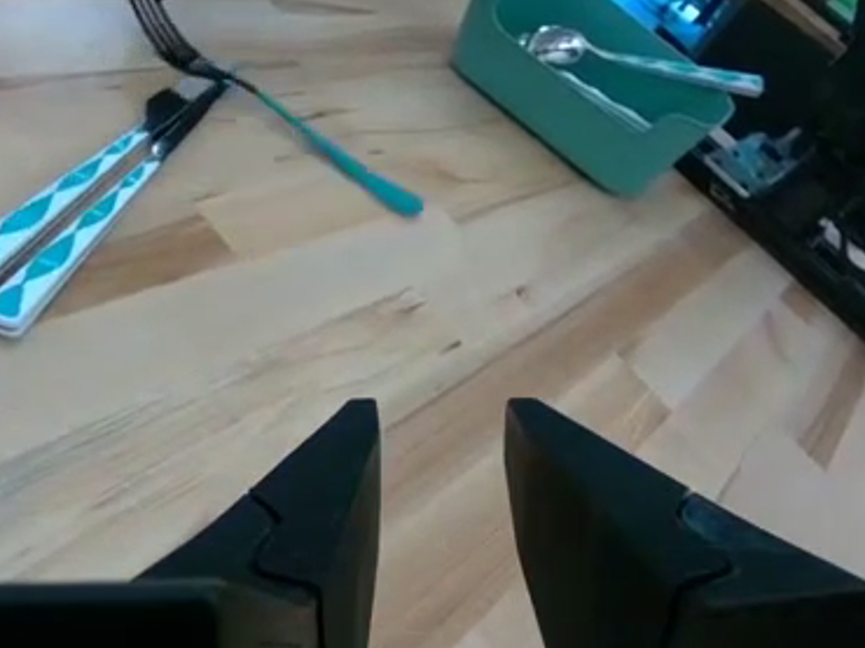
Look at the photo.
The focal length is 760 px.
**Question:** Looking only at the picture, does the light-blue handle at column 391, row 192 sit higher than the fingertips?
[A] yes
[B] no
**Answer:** [A] yes

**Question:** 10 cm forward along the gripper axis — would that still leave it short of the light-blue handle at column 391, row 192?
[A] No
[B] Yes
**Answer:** [B] Yes

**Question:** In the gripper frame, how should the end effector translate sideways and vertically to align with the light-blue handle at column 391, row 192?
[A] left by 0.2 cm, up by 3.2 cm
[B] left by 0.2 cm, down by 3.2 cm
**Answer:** [B] left by 0.2 cm, down by 3.2 cm

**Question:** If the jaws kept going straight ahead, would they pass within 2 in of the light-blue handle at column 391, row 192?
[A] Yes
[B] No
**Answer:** [A] Yes

